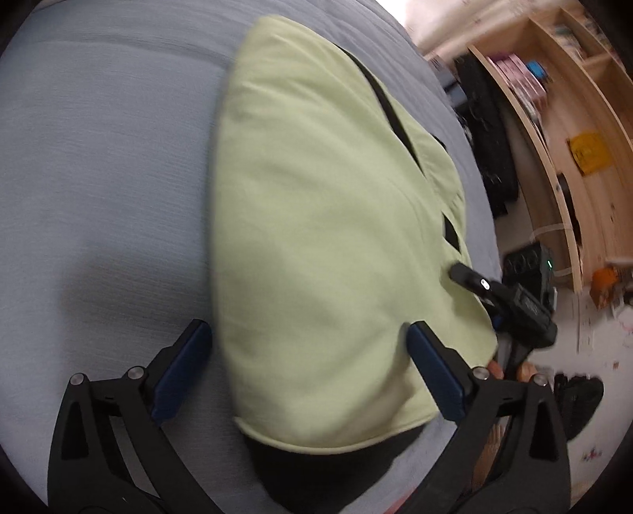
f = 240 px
- The pale green jacket seen at (317, 237) to the spot at (278, 244), how far? (in m)
= 0.016
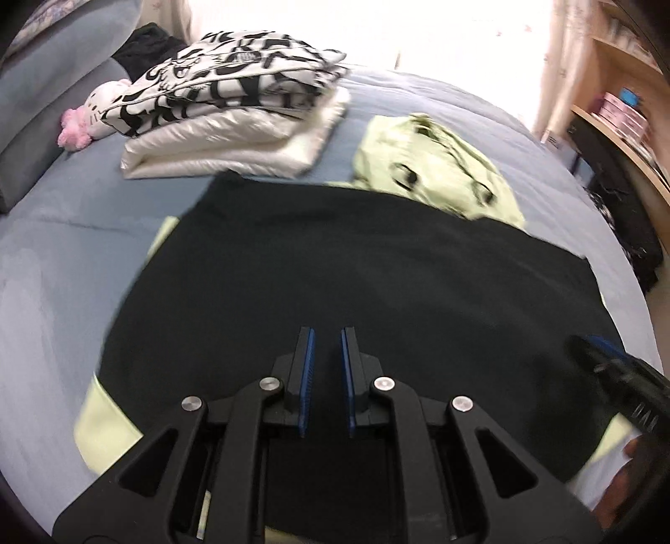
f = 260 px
- The spot at (313, 52) to the crumpled green garment seen at (434, 168), how far? (in m)
= 0.247
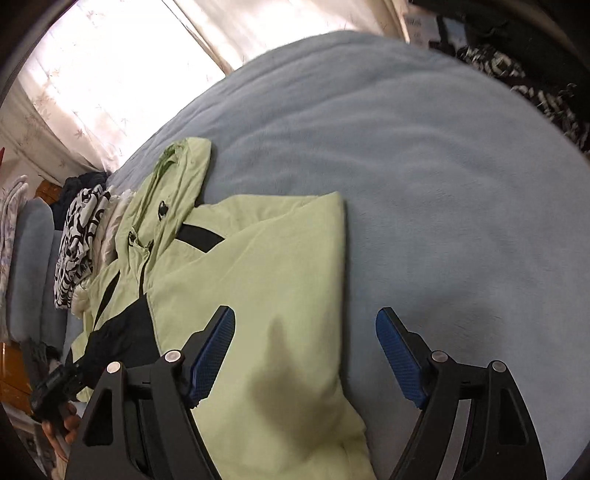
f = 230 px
- The spot at (467, 368) to the spot at (169, 389), how far? (in m)
= 0.109
